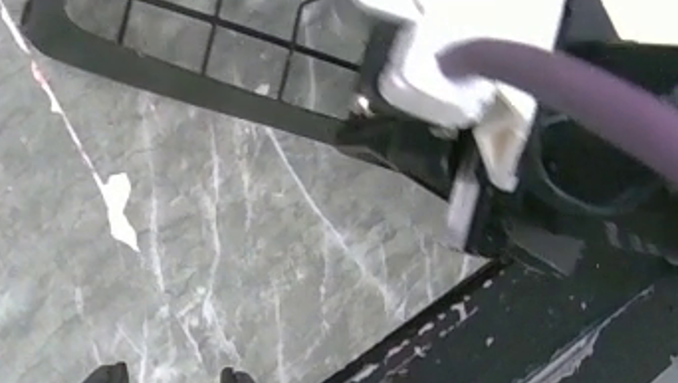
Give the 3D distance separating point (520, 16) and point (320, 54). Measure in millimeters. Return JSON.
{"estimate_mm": 220}
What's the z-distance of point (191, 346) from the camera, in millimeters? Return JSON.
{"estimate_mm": 369}
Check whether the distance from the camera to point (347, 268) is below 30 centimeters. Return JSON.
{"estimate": false}
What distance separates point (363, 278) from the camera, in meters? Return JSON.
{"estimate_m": 0.415}
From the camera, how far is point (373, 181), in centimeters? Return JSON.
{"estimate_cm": 41.7}
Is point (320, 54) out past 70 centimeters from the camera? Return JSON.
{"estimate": false}
